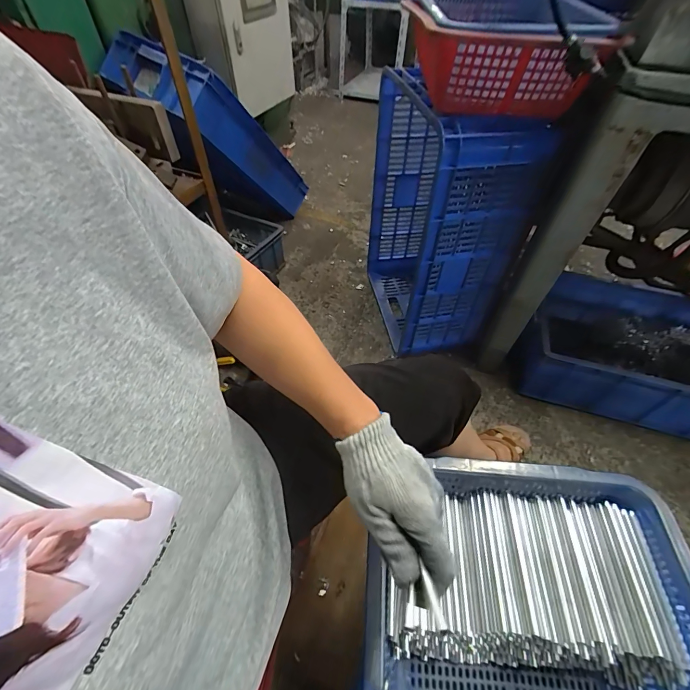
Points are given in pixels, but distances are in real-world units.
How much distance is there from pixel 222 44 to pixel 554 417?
1.631 m

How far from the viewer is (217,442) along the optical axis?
22.2cm

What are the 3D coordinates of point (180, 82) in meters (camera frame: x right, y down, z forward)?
(-0.313, -0.501, 0.669)

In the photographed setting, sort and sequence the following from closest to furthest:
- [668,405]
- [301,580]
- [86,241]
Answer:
[86,241] < [301,580] < [668,405]

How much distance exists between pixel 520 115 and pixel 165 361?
68.5 cm

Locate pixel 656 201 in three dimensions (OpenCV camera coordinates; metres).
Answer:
(0.600, -0.276, 0.678)

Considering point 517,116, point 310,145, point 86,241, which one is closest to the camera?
point 86,241

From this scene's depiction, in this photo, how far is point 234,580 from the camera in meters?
0.265

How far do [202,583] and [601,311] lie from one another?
1255 millimetres

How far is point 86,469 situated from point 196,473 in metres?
0.057

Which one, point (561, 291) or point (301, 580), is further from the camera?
point (561, 291)

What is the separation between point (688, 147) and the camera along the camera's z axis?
580 millimetres

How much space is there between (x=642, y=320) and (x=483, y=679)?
1028mm

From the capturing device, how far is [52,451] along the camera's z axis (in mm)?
145

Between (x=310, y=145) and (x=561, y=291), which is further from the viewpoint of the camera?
(x=310, y=145)

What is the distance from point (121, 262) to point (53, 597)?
14.9cm

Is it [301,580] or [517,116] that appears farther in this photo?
[301,580]

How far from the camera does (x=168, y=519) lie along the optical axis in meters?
0.175

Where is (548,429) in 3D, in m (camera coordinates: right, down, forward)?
(0.517, 0.214, 0.891)

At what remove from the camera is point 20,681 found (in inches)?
4.77

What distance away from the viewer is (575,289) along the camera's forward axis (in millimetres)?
1031

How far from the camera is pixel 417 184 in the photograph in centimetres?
105.3

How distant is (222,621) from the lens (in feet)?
0.830
